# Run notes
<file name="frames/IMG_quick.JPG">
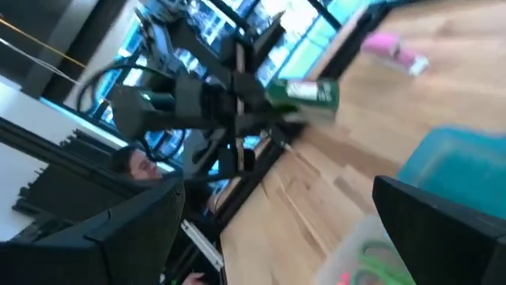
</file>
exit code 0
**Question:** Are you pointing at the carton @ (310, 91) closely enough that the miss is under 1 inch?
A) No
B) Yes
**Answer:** A

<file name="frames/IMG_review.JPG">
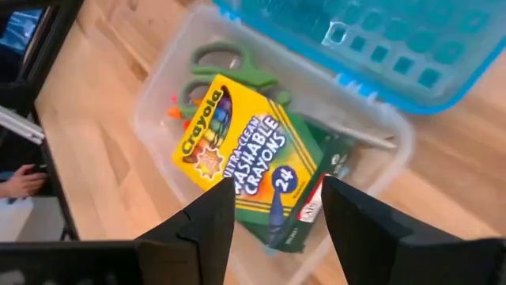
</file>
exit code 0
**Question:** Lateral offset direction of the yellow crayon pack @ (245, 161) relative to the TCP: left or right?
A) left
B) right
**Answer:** A

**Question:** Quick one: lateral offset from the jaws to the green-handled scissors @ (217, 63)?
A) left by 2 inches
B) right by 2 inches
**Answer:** A

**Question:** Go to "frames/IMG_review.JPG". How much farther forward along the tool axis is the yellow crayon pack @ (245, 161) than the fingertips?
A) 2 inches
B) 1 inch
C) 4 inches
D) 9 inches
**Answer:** A

